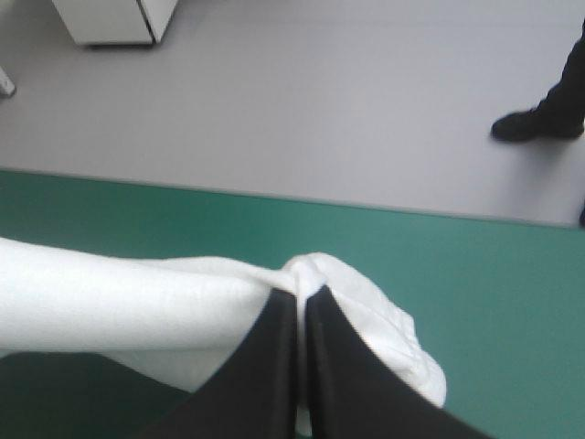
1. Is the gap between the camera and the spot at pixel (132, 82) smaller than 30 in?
nope
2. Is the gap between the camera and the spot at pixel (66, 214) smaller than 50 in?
yep
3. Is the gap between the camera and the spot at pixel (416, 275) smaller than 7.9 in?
nope
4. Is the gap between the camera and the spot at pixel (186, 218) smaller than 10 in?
nope
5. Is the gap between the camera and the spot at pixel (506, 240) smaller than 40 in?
yep
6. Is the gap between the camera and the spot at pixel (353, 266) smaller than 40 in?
yep
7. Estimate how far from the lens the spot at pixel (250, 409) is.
approx. 2.6 in
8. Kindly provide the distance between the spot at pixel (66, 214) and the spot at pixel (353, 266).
approx. 13.8 in
